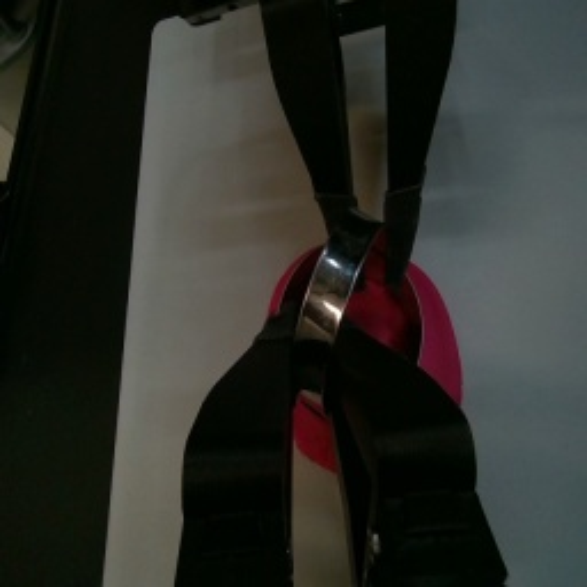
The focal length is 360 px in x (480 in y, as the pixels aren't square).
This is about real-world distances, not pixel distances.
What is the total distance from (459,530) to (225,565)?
4.4 cm

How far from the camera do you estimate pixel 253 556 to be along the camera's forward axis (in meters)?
0.065

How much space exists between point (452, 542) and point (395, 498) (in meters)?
0.011

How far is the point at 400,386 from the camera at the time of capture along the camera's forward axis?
0.286 feet

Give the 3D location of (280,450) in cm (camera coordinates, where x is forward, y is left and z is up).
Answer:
(7.2, 0.2, -2.4)

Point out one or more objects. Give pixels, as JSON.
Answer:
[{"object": "dough", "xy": [423, 347]}]

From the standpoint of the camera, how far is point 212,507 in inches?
2.77

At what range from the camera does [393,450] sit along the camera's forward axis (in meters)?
0.072

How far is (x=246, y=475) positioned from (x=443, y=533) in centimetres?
3.8

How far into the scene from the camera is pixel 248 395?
8.8 cm

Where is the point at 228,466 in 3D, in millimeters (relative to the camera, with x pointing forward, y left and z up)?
(71, 13, -26)

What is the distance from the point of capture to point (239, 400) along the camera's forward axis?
0.086m

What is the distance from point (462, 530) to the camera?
0.066 meters

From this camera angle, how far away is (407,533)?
68 mm

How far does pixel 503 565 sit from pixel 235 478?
0.163ft
